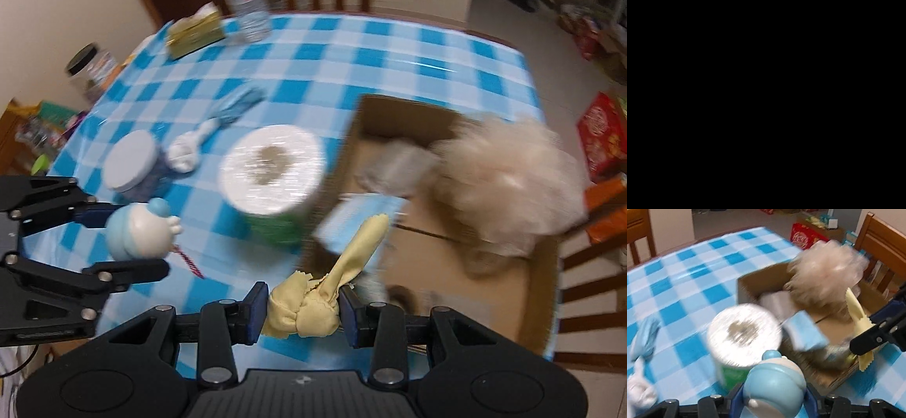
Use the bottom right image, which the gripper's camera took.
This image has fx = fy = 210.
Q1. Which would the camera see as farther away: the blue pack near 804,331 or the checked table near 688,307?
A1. The checked table sits farther back.

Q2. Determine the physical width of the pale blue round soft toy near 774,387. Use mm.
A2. roughly 42 millimeters

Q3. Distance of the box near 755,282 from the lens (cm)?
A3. Close to 40.3 centimeters.

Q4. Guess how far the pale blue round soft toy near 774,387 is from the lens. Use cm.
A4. Estimated at 12.2 centimeters.

